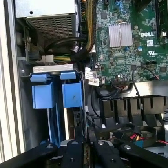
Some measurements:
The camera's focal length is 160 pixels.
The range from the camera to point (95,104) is 313 mm.
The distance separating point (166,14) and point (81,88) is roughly 233 mm.
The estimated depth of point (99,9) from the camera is 307 mm.
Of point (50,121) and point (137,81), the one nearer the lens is point (50,121).
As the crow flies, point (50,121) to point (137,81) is 201 mm.
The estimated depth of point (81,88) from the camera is 173 mm.
